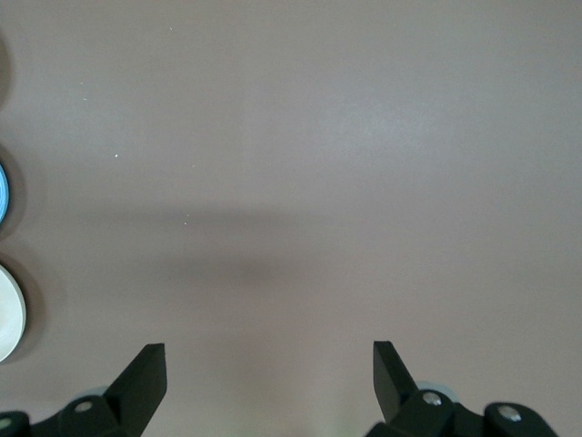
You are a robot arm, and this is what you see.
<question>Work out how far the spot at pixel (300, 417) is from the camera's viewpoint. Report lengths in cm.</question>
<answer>Roughly 63.7 cm</answer>
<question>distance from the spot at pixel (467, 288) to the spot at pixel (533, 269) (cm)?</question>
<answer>Roughly 10.7 cm</answer>
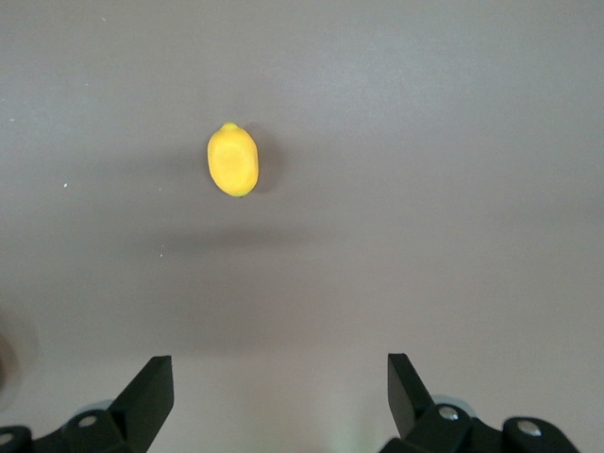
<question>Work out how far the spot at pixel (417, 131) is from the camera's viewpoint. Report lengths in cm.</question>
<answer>Roughly 47.0 cm</answer>
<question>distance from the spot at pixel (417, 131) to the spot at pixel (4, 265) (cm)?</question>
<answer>Roughly 62.1 cm</answer>
